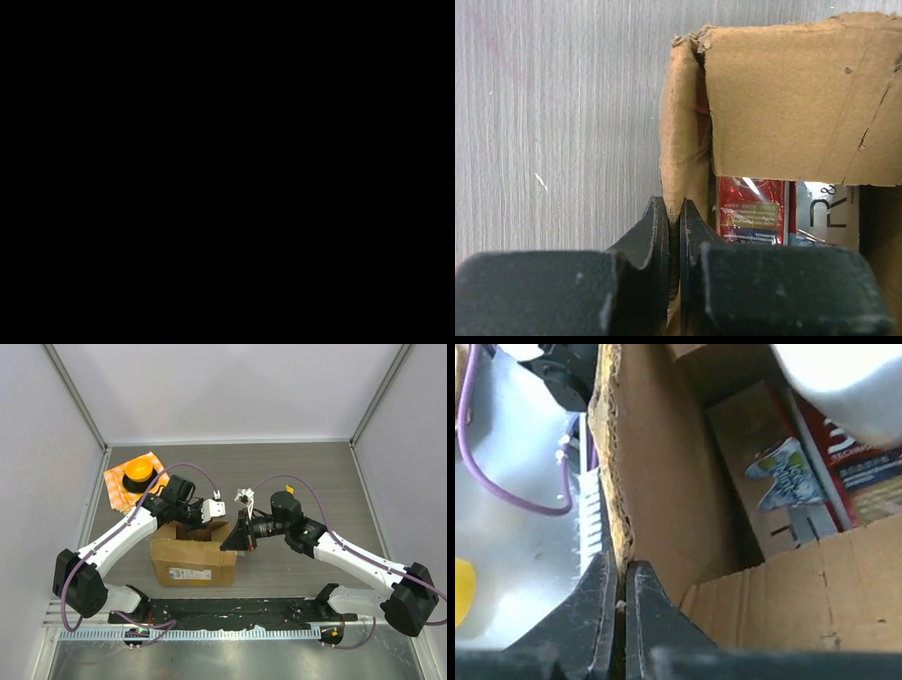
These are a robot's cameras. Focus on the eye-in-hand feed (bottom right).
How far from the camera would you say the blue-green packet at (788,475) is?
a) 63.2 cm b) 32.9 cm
b
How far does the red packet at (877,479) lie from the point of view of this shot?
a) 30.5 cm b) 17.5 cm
a
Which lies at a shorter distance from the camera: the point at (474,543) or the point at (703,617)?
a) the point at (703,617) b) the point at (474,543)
a
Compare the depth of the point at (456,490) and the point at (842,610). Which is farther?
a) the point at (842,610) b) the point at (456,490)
b
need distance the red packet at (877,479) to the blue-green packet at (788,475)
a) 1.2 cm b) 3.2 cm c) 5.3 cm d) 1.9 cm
c
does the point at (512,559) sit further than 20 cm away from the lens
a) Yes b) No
a
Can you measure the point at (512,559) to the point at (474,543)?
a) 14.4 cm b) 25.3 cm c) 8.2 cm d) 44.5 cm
c
